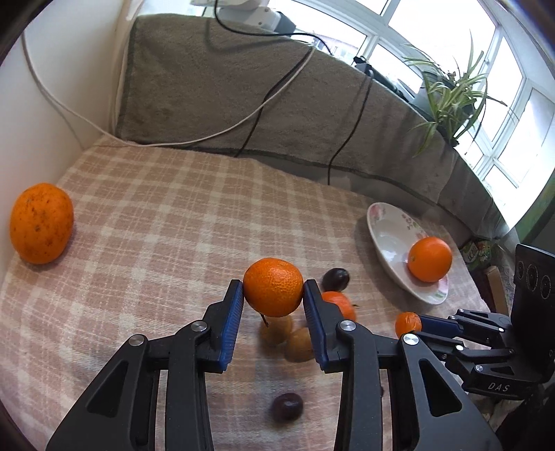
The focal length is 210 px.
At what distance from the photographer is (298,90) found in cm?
24.8

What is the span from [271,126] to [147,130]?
0.19 m

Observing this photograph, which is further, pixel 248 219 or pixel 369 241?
pixel 369 241

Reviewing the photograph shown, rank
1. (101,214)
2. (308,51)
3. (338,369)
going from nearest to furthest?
(338,369), (101,214), (308,51)

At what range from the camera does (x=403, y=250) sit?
0.29 meters

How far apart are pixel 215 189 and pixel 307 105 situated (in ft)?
0.59

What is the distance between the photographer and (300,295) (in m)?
0.12

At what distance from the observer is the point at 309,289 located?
10.9 centimetres

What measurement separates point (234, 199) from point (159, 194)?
0.280ft

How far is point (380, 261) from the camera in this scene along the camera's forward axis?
252 mm

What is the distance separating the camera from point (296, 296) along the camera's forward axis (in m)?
0.11

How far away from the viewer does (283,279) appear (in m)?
0.11

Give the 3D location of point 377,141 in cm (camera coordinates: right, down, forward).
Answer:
(18.0, -15.4, 31.4)

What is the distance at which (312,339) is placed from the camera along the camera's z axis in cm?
8.3

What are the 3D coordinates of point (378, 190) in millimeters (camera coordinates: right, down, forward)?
(220, -84, 403)

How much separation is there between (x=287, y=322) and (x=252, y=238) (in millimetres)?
94

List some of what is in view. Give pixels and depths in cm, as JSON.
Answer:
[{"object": "round tangerine", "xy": [273, 291], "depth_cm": 10.8}]

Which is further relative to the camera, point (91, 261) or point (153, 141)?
point (153, 141)
